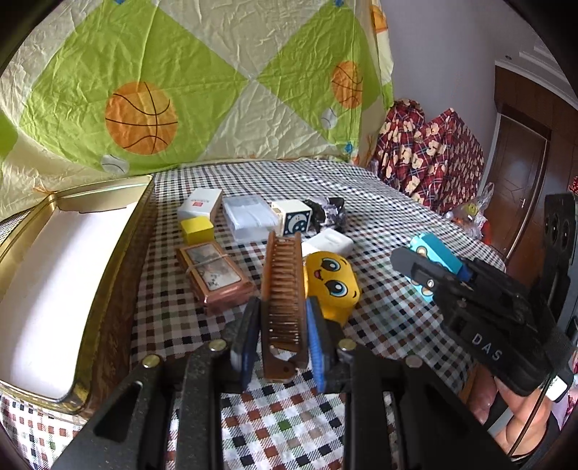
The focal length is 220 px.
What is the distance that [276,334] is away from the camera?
10.8 cm

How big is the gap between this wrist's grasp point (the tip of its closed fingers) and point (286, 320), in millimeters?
18

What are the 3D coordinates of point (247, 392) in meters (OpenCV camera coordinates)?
(-0.020, 0.085, 0.109)

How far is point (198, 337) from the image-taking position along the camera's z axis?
135 mm

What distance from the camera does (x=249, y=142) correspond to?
47.8cm

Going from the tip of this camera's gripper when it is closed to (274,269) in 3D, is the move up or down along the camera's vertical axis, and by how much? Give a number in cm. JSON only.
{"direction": "up", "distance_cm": 2.1}

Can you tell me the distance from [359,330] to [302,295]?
72 mm

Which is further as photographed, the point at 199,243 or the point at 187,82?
the point at 187,82

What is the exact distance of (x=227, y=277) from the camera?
0.166 m

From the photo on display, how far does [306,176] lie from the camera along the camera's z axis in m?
0.463

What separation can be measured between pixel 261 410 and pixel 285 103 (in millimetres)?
571

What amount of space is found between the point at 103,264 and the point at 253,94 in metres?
0.447

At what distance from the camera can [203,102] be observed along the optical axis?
363mm

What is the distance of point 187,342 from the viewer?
12.9 cm

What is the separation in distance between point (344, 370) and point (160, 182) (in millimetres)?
428

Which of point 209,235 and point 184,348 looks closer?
point 184,348

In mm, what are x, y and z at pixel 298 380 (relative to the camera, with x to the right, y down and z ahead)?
(10, 83, 120)

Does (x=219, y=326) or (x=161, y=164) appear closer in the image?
(x=219, y=326)

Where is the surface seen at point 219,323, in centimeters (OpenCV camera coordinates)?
(-4.6, 5.5, 14.9)

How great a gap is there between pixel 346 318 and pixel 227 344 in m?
0.098

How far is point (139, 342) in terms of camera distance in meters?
0.119

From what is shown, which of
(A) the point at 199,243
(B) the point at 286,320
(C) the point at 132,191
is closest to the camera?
(B) the point at 286,320

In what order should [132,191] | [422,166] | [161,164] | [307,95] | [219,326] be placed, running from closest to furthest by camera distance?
[219,326] → [132,191] → [161,164] → [307,95] → [422,166]

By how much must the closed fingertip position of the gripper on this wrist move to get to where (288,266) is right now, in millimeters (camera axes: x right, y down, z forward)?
(4, -23, 5)

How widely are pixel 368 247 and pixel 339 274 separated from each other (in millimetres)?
118

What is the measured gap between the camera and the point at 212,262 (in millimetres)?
179

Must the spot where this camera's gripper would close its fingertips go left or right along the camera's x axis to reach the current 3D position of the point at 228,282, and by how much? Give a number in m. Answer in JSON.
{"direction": "left", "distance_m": 0.041}
